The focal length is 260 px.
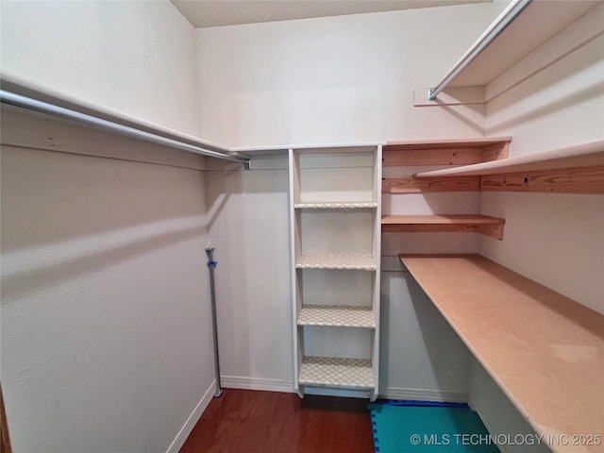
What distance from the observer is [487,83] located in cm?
164

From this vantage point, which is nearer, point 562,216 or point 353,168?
point 562,216

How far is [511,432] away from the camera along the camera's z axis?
4.74 feet

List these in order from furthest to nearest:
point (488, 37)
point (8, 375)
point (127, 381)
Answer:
point (127, 381)
point (488, 37)
point (8, 375)

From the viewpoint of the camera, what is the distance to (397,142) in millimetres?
1516

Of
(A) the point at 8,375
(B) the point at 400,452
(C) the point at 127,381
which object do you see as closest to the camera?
(A) the point at 8,375

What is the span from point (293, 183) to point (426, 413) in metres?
1.78

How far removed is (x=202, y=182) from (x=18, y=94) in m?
1.28

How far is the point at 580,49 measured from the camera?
101cm

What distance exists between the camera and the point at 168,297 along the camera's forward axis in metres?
1.51

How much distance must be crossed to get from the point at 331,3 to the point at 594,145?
1.67 meters

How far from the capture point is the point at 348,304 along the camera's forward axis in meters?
1.94

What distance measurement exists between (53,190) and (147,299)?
2.18ft

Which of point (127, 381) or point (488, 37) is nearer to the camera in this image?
point (488, 37)

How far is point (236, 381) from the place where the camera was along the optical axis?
2.11 m

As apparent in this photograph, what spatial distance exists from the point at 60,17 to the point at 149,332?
1.35m

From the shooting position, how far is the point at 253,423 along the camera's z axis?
5.86 ft

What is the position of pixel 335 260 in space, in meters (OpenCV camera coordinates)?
(0.22, 0.23, 1.75)

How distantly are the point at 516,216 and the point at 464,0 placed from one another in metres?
1.32

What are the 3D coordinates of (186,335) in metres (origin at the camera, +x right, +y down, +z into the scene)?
(-0.74, 0.69, 1.69)

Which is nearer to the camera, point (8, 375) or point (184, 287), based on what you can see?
point (8, 375)

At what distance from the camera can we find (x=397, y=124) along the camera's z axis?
176 centimetres

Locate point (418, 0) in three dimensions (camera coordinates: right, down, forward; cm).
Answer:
(69, -135, 158)
